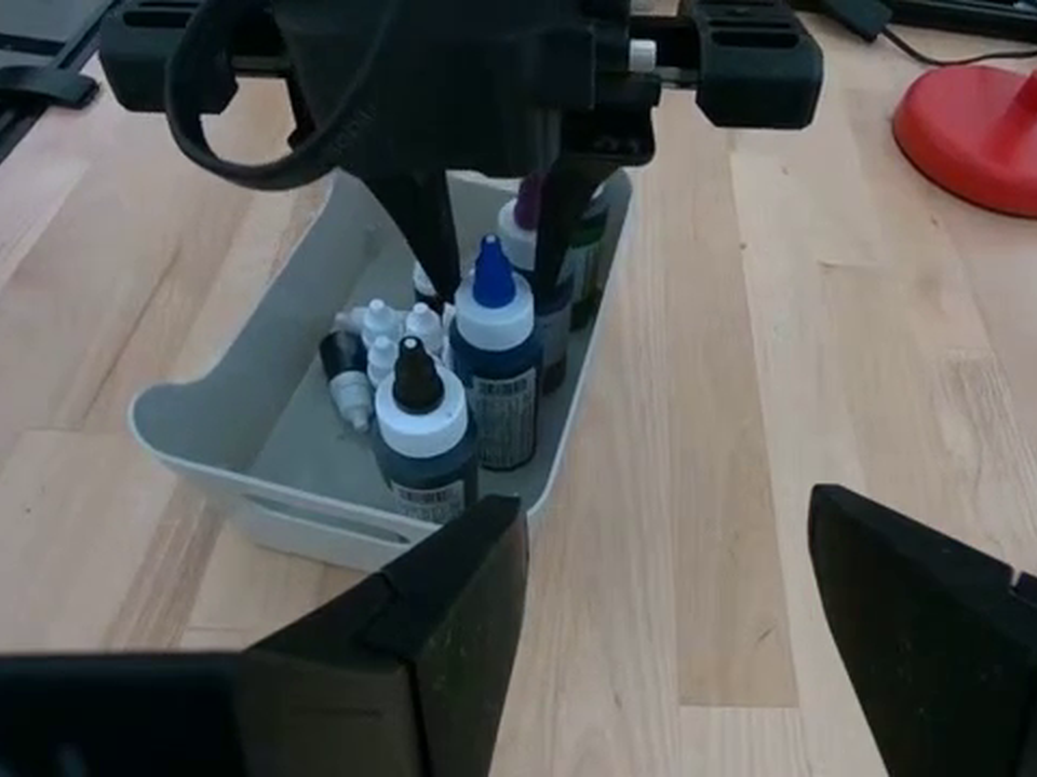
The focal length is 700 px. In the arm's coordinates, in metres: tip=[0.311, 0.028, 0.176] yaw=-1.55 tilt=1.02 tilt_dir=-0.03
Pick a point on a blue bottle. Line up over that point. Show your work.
Blue bottle: at (497, 346)
Spot straight below the gripper: (588, 745)
Gap right in the picture ≈ -0.040 m
Gap up in the picture ≈ 0.108 m
Picture right, in the arm's axes = (cos(yaw), sin(yaw)) = (cos(-1.55), sin(-1.55)) = (0.021, -1.000)
Picture up, in the arm's axes = (-sin(yaw), cos(yaw)) = (1.000, 0.021)
Move = gap right × picture right + gap up × picture up = -0.040 × (0.021, -1.000) + 0.108 × (1.000, 0.021) = (0.107, 0.042) m
Goal = tip + move = (0.311, 0.028) + (0.107, 0.042) = (0.418, 0.070) m
Distance to move = √(0.107² + 0.042²) = 0.115 m
Lined up already (within 0.02 m)? 0.115 ≥ 0.02, so no
